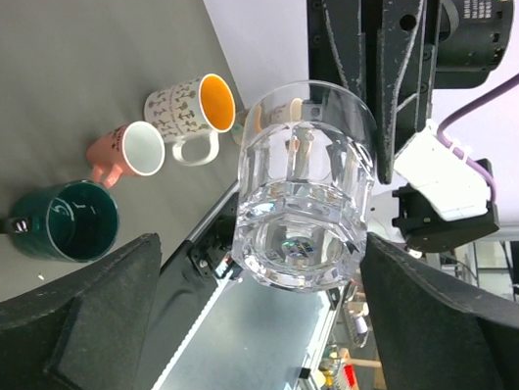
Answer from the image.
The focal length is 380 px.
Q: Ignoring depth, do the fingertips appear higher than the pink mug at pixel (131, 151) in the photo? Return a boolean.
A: false
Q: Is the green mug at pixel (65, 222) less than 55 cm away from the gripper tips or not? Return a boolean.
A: true
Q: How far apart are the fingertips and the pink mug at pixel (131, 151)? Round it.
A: 36 cm
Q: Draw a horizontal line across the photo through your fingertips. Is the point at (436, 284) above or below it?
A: below
